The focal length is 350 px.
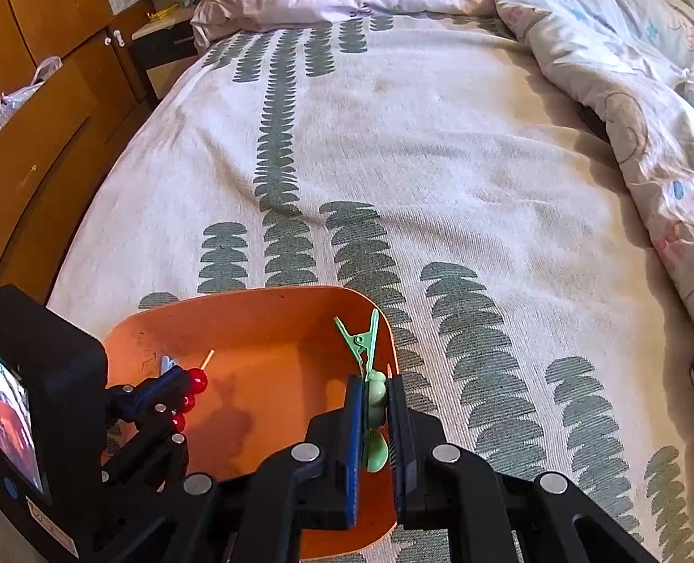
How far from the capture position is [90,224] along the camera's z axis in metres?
0.37

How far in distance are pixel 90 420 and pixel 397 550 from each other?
181mm

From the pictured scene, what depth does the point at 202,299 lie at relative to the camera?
20.8 centimetres

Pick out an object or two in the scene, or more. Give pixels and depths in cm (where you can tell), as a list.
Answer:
- green hair clip [360,340]
- red beads [198,382]: 23.0 cm
- rumpled duvet [663,105]

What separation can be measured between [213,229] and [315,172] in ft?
0.38

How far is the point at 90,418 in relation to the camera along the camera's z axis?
0.08 meters

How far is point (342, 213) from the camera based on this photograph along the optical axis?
292 mm

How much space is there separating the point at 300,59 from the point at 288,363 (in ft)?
1.70

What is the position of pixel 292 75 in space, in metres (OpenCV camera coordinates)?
(-0.091, -0.327, 0.482)

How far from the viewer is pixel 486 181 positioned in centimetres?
31.7

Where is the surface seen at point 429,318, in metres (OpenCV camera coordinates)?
(0.058, 0.026, 0.239)

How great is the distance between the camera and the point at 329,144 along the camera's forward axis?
36.3 cm

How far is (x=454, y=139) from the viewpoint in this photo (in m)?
0.34

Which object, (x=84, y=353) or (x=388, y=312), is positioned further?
(x=388, y=312)

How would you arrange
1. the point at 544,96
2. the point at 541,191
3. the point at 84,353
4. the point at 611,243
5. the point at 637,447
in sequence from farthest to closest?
the point at 544,96 > the point at 541,191 > the point at 611,243 > the point at 637,447 > the point at 84,353

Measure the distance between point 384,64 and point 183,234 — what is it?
0.40 meters

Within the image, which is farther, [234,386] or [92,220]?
[92,220]

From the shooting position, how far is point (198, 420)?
0.23 metres
